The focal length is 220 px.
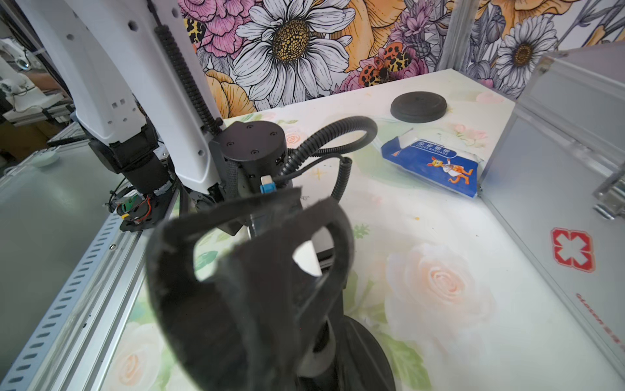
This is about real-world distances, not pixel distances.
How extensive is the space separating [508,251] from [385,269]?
0.14 meters

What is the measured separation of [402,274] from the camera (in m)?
0.26

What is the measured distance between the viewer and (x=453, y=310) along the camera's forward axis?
226 millimetres

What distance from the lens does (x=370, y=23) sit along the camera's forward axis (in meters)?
0.56

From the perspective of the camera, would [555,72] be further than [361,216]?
No

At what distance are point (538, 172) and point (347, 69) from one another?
53.1cm

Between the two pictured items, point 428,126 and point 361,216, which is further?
point 428,126

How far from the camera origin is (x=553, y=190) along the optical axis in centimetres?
20.5

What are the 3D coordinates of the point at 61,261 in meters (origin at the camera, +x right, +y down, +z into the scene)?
(-0.402, 0.086, 0.357)

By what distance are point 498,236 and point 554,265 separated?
2.30 inches

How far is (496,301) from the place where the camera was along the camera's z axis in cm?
22.4

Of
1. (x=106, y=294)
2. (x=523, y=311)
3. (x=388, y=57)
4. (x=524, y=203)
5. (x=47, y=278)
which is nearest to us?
(x=523, y=311)

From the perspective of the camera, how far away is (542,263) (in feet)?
0.74

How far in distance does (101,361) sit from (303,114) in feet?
1.81

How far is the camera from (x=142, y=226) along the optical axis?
0.37 metres

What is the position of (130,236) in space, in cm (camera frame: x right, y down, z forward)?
(-29.8, 5.0, 36.8)

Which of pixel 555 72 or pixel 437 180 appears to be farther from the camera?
pixel 437 180

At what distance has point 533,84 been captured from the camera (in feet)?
0.69

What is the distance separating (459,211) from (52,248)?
2.171 feet

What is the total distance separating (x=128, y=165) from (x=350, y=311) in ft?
1.31

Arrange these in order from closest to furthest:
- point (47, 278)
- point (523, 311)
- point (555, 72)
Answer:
point (555, 72) < point (523, 311) < point (47, 278)

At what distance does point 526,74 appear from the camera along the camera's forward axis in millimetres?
453

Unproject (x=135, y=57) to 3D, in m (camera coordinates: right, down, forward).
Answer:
(-0.132, -0.106, 0.168)
